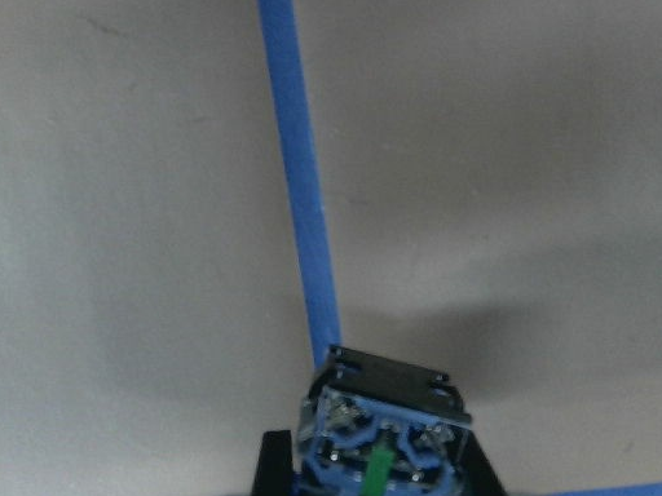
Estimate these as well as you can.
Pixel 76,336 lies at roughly 19.8 centimetres from the camera.
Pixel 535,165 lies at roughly 18.2 centimetres from the camera.
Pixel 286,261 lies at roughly 19.0 centimetres from the camera.
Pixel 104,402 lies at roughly 20.3 centimetres from the camera.
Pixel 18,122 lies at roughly 18.3 centimetres from the camera.
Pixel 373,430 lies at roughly 13.2 centimetres from the camera.
